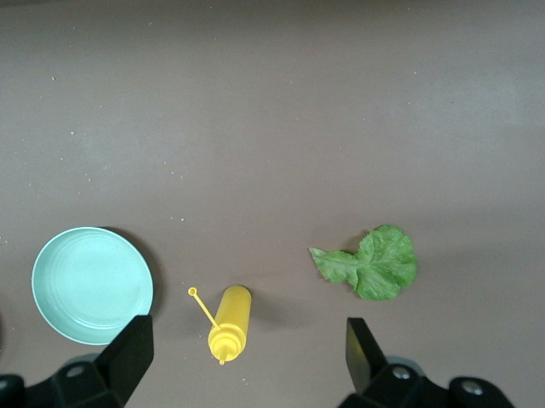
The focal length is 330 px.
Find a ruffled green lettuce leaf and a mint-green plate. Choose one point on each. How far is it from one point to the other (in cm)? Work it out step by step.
Ruffled green lettuce leaf: pixel (370, 264), depth ~ 52.3 cm
Mint-green plate: pixel (92, 285), depth ~ 54.9 cm
Offset in the image plane ~ 46.1 cm
Depth offset = 54.9 - 52.3 = 2.6 cm
Distance = sqrt(offset in the image plane**2 + depth offset**2) = sqrt(46.1**2 + 2.6**2) = 46.2 cm
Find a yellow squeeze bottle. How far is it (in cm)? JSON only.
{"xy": [231, 321], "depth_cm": 41.7}
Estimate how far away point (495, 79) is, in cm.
49.3
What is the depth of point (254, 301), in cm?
54.8
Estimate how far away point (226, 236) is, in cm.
53.6
